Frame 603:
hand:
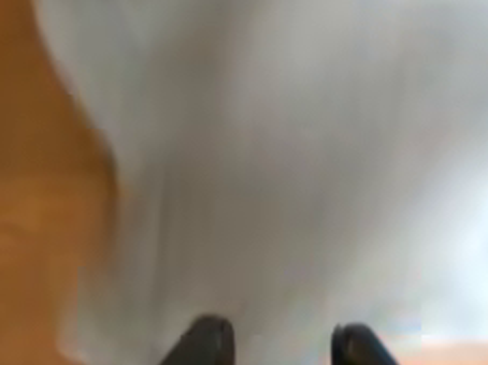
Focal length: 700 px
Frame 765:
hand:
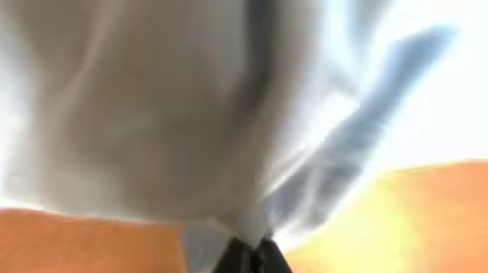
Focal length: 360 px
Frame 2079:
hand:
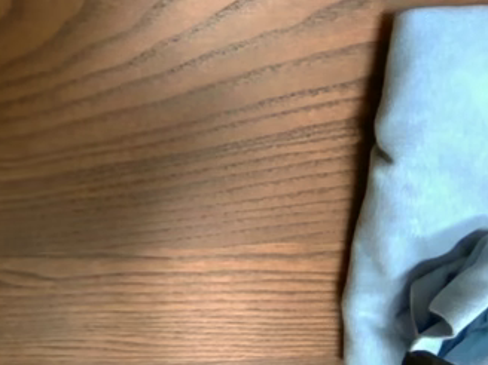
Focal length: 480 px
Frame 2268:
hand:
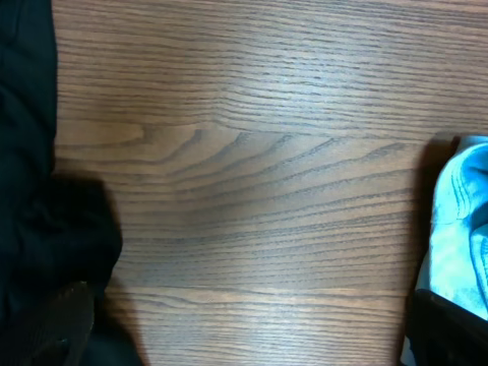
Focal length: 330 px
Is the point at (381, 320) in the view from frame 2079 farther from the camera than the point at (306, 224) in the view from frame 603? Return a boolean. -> True
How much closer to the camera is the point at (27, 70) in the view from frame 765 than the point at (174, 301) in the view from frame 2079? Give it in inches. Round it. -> 5
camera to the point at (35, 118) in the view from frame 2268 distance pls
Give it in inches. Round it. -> 8
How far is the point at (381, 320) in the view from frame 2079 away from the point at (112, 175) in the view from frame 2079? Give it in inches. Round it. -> 6
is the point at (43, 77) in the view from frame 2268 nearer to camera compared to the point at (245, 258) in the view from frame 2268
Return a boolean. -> True
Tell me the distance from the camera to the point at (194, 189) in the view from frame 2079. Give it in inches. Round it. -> 9
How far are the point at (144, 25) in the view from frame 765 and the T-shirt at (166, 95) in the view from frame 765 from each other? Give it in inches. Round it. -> 1
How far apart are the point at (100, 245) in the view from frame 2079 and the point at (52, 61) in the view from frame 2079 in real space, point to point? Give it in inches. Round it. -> 4
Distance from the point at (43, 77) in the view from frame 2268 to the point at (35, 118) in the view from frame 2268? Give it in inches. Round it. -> 1
